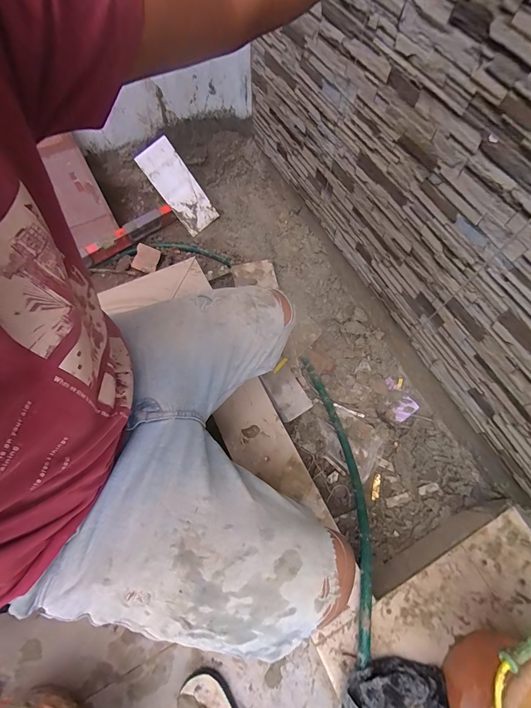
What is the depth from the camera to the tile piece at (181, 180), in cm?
92.8
